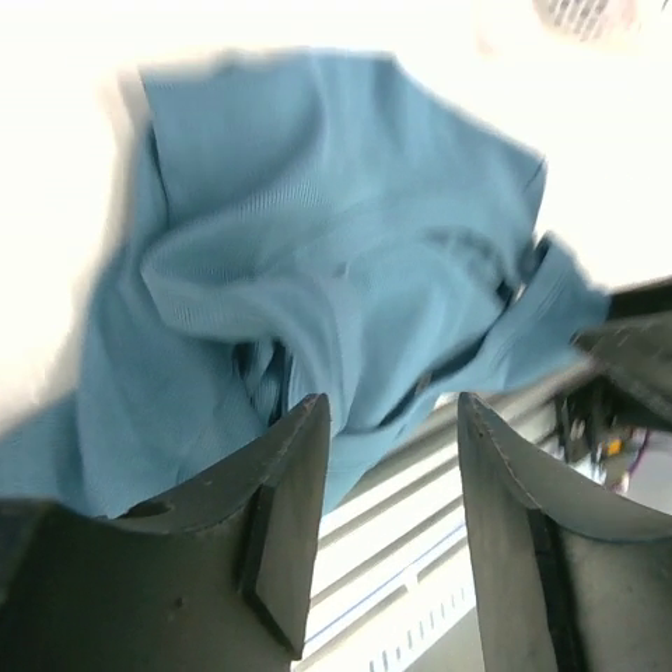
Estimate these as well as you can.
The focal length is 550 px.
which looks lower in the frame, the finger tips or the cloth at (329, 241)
the finger tips
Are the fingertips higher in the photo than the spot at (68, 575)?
yes
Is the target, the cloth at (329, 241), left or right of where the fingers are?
left
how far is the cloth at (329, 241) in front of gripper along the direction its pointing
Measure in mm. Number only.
110
